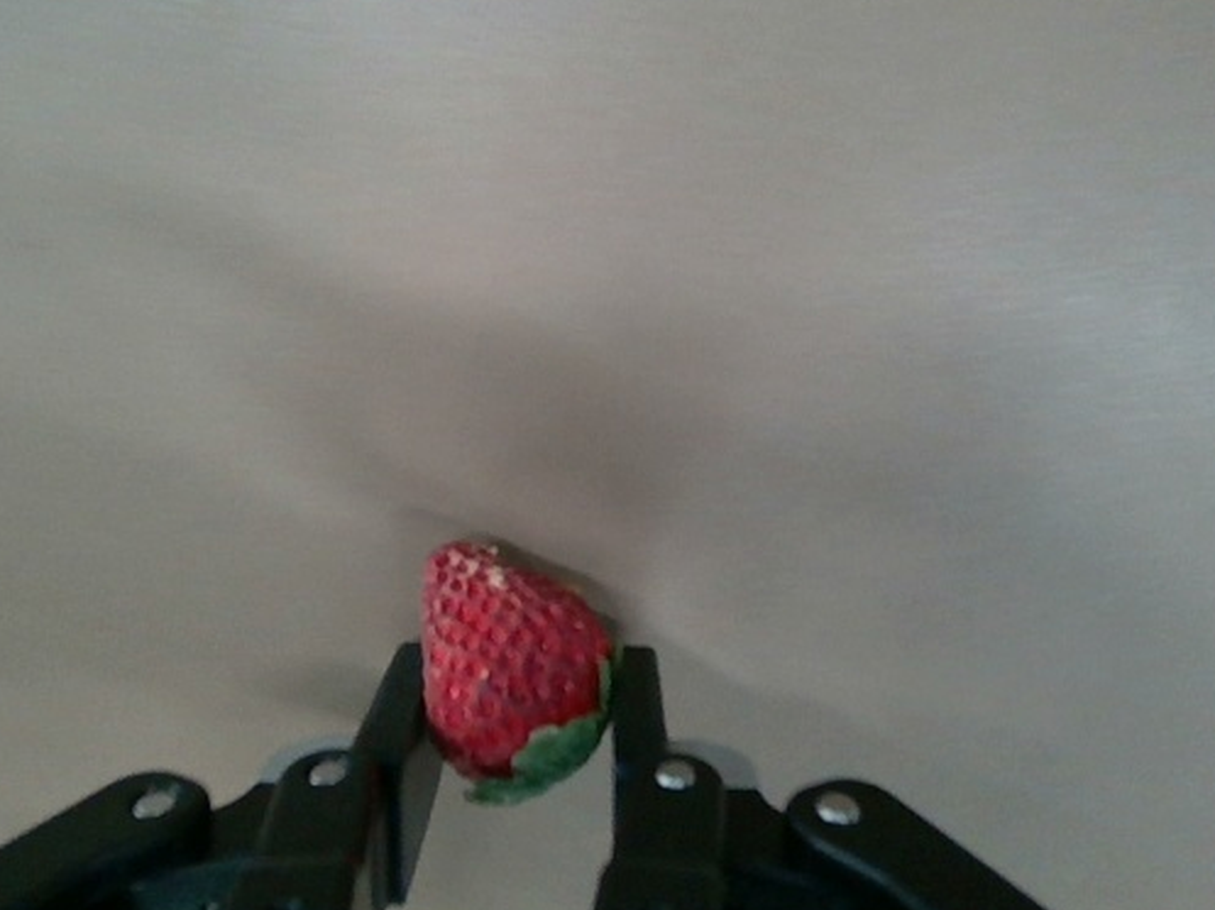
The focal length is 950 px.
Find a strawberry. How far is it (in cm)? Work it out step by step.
Position in the image: (519, 654)
Endpoints: (518, 566), (518, 801)
Size in the image = 801 − 566 = 235 px
Actual size ≈ 3.3 cm
Depth = focal length × actual size ÷ size in the image = 950 × 3.3 ÷ 235 = 13.3 cm
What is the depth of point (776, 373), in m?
0.152
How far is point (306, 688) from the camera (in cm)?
16.1
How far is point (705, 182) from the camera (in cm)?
14.6
